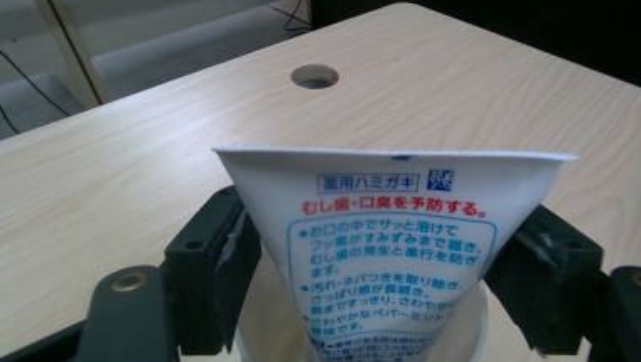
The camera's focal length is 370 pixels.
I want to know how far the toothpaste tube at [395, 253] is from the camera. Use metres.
Depth: 0.064 metres.

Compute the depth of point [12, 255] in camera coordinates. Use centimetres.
Roughly 22.3 centimetres from the viewpoint.

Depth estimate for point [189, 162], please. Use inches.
It's roughly 11.1 inches from the lens.

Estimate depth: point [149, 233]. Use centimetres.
It's 23.6 centimetres away.

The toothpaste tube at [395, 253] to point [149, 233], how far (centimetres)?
About 21.2 centimetres apart.

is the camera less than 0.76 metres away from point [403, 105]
Yes

